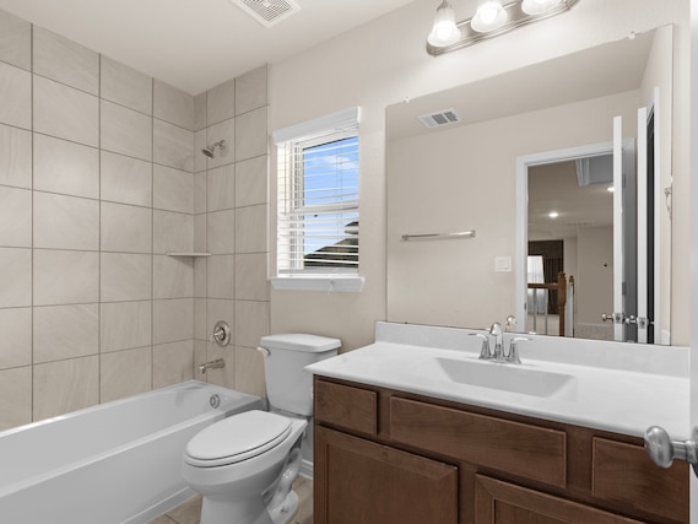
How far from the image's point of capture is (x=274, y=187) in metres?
2.42

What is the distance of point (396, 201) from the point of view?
1888 millimetres

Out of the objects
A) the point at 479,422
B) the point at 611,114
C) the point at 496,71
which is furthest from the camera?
the point at 496,71

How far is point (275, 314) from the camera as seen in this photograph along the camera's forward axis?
94.0 inches

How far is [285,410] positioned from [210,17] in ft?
6.79

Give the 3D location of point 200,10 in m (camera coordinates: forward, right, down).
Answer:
(1.94, -0.73, -1.25)

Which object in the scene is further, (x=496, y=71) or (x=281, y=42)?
(x=281, y=42)

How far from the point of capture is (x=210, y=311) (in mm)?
2764

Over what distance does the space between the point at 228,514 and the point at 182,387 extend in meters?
1.29

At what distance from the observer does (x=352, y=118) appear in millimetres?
2028

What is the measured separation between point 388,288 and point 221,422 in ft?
3.22

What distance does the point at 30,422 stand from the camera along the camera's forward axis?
2.07m

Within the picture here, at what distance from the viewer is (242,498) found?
158 cm

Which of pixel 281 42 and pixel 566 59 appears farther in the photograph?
pixel 281 42

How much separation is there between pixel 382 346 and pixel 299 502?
907 millimetres

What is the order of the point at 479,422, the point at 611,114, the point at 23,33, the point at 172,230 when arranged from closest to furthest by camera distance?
the point at 479,422 → the point at 611,114 → the point at 23,33 → the point at 172,230

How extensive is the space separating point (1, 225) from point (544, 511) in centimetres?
259

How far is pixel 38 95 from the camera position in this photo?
83.5 inches

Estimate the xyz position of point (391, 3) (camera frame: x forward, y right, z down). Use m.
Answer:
(1.85, 0.21, -1.24)

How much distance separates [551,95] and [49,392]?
9.37ft

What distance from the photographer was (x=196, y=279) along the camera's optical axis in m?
2.86

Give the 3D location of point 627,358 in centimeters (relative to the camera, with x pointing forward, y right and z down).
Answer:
(131, 96, 34)
